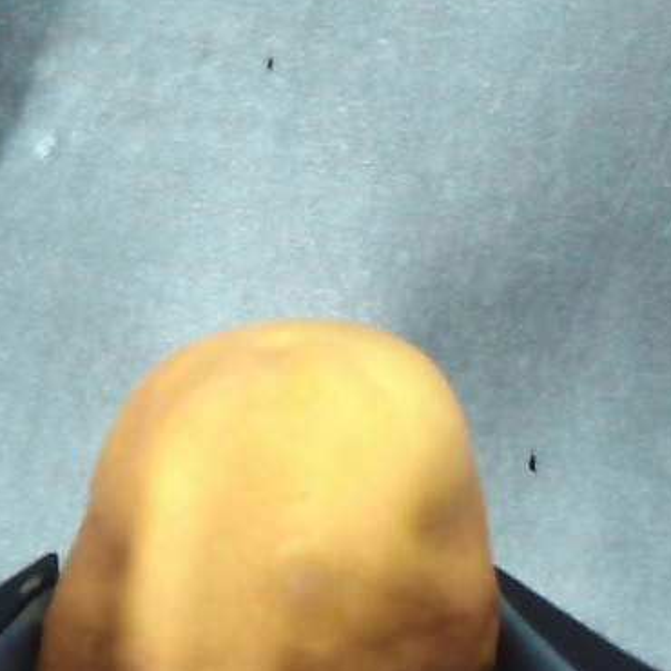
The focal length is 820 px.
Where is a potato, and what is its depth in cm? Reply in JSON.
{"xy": [272, 566], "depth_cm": 8.6}
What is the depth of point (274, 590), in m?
0.085
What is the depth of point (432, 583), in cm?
9.3
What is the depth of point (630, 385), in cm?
26.6
